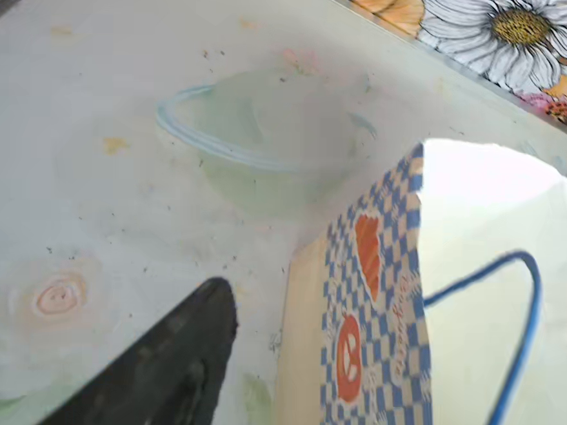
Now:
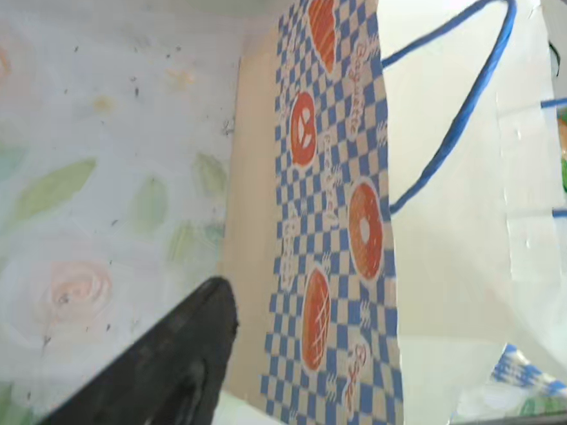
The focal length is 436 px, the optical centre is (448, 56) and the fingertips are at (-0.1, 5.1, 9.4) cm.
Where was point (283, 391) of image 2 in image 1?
out of view
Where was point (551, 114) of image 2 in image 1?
out of view
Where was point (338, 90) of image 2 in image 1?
[383, 323]
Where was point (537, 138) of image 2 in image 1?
out of view
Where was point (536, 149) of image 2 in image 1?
out of view
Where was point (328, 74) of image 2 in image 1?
[373, 302]
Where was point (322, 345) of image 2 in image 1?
out of view
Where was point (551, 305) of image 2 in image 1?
out of view
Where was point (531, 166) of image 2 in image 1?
out of view
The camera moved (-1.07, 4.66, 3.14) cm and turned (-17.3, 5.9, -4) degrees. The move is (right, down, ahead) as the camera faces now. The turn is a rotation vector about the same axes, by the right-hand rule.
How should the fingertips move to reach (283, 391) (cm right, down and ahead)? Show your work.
Match in image 1: out of view, so can't triangulate
Estimated depth ~ 27.8 cm
Right of the camera ~ -10.5 cm
Down from the camera ~ 20.1 cm
From the fingertips = (right, down, depth) - fingertips = (-10.5, 20.1, 27.8) - (-0.1, 5.1, 9.4) = (-10.4, 15.0, 18.4) cm
If I closed now, would that point be between the fingertips? no
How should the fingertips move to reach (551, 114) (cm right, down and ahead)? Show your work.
Match in image 1: out of view, so can't triangulate
Estimated depth ~ 33.9 cm
Right of the camera ~ 8.1 cm
Down from the camera ~ 4.2 cm
From the fingertips = (right, down, depth) - fingertips = (8.1, 4.2, 33.9) - (-0.1, 5.1, 9.4) = (8.2, -0.9, 24.5) cm
If I closed now, would that point be between the fingertips? no
